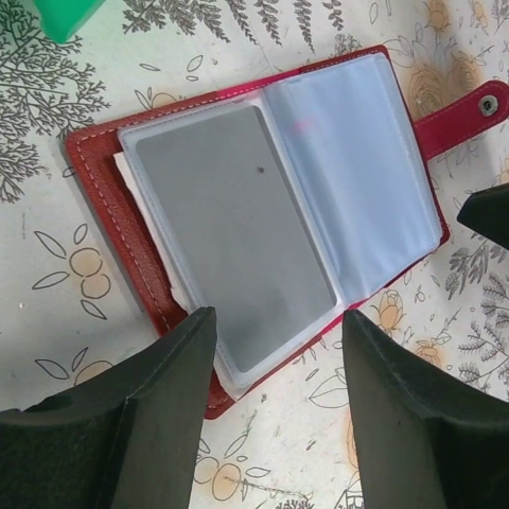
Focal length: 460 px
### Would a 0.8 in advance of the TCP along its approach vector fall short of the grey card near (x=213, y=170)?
Yes.

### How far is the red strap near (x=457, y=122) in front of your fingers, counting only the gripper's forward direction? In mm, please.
121

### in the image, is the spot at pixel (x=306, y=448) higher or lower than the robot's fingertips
Lower.

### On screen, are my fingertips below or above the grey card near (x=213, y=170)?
Below.

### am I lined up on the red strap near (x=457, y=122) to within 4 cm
No.

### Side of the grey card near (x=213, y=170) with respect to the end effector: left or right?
left

